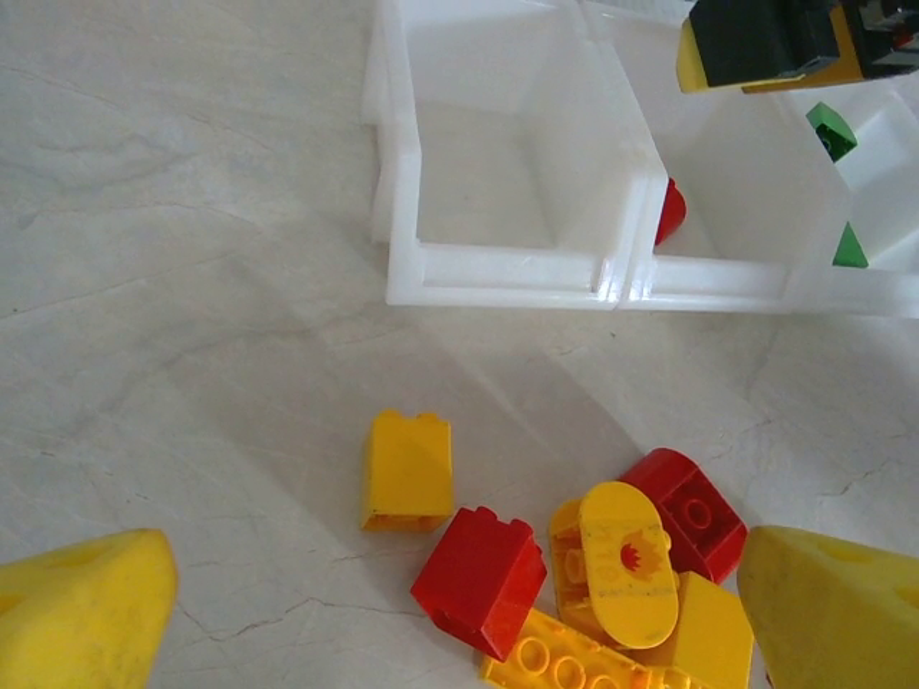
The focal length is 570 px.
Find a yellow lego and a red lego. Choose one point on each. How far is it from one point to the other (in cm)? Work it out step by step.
Yellow lego: pixel (409, 467), depth ≈ 21.8 cm
Red lego: pixel (477, 587), depth ≈ 19.7 cm
Difference across the image ≈ 4.6 cm
Depth difference = 21.8 − 19.7 = 2.1 cm
Distance = √(difference across the image² + depth difference²) = √(4.6² + 2.1²) = 5.1 cm
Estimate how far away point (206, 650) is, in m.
0.20
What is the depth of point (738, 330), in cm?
34.7
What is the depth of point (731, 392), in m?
0.32
